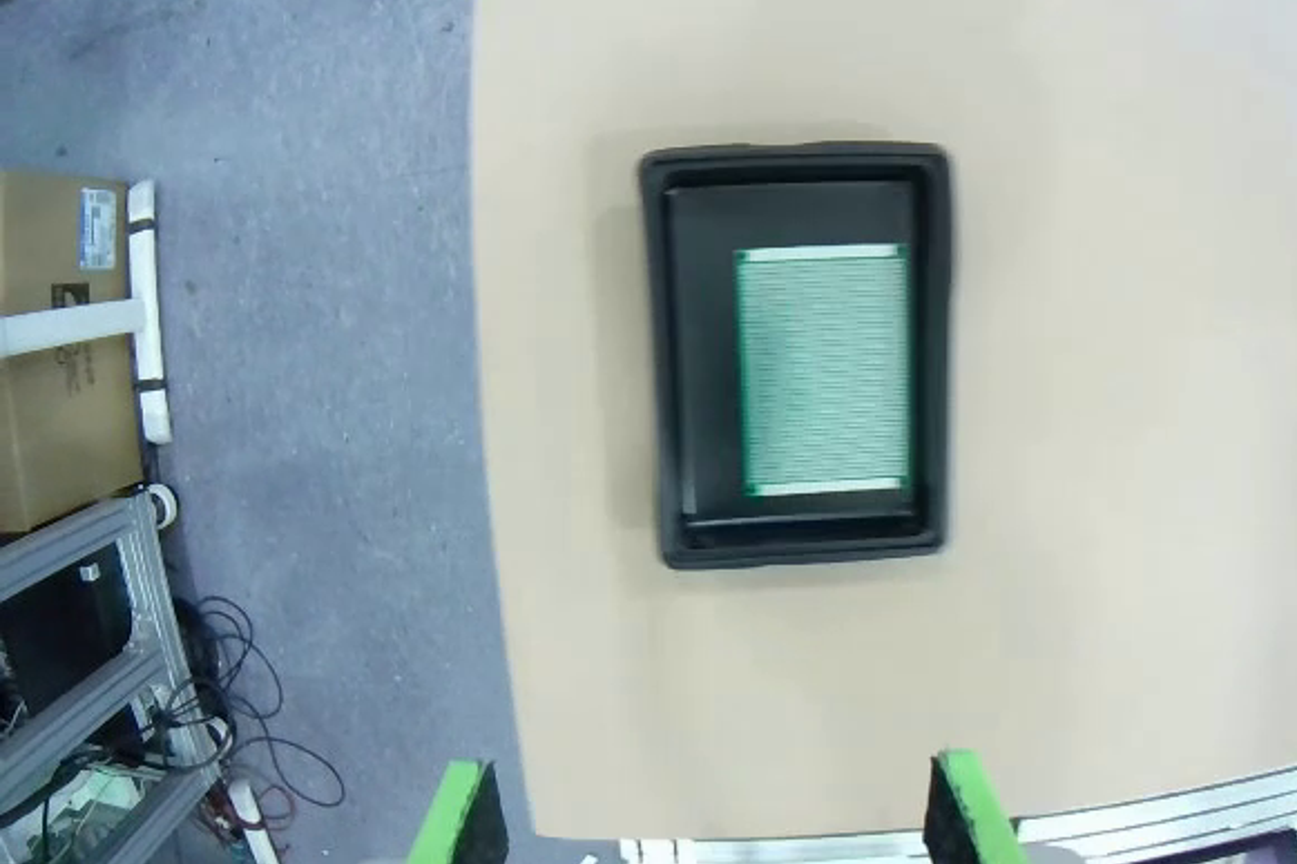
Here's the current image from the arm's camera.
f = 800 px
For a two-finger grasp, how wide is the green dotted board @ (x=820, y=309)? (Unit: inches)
3.2 inches
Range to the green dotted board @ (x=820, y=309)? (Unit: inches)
14.5 inches
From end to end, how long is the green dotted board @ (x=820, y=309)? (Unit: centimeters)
12.1 centimeters
